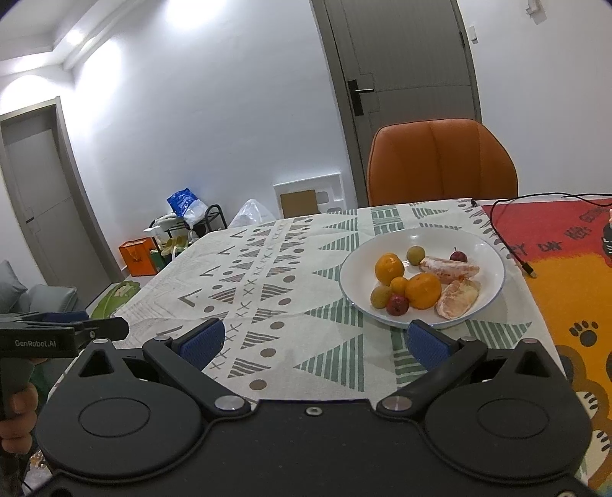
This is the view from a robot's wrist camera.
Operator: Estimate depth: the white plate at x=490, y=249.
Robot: about 0.32m
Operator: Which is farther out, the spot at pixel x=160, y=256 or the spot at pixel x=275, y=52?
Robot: the spot at pixel x=160, y=256
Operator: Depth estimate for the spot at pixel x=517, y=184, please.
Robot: about 0.68m
